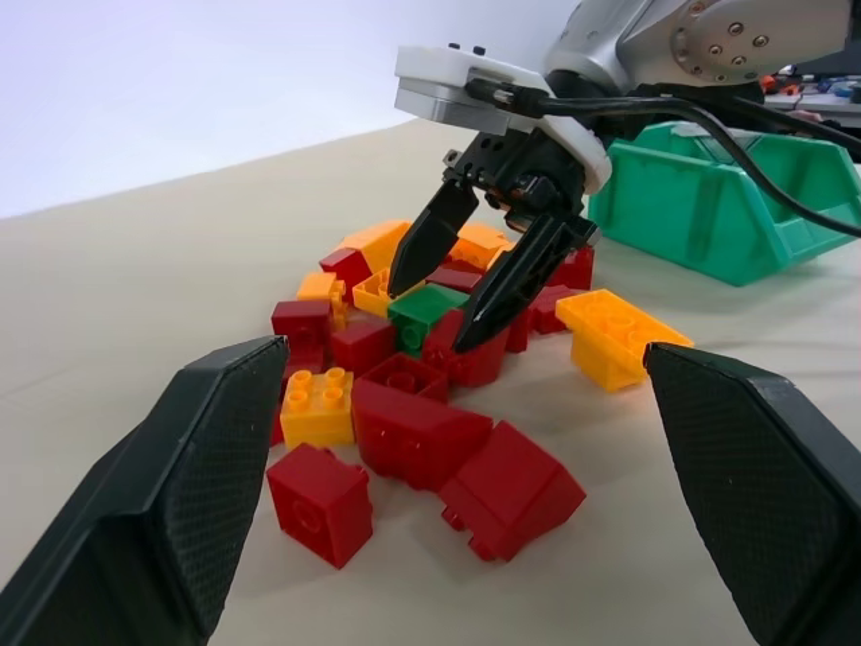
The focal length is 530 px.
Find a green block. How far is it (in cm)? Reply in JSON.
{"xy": [413, 312], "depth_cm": 27.2}
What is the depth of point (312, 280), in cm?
31.3
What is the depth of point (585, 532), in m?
0.188
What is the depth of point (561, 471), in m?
0.170
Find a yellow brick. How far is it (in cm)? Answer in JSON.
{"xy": [614, 333], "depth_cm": 23.3}
